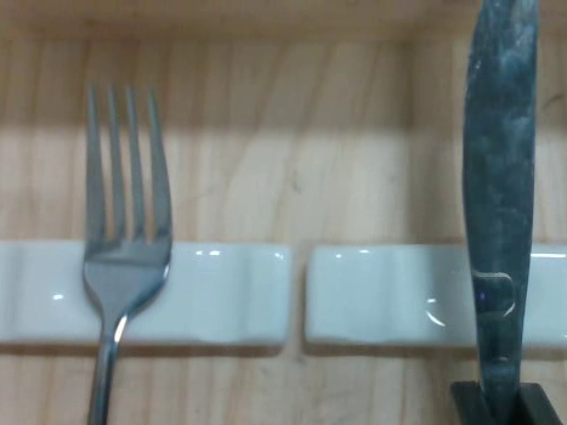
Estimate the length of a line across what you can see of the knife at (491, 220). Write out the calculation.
True size ≈ 1.6 cm
Opposite edges: (465, 220), (532, 221)
Size in pixels = √((532 − 465)² + (221 − 220)²) = 67 px
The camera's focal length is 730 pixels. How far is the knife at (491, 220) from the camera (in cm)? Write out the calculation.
Distance from the camera = focal length × true size / size in pixels = 730 × 1.6 / 67 = 17.4 cm
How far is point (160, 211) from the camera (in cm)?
25.1
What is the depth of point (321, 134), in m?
0.264
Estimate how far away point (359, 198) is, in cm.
25.9
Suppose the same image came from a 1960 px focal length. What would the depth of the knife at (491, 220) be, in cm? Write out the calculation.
Distance from the camera = focal length × true size / size in pixels = 1960 × 1.6 / 67 = 46.8 cm
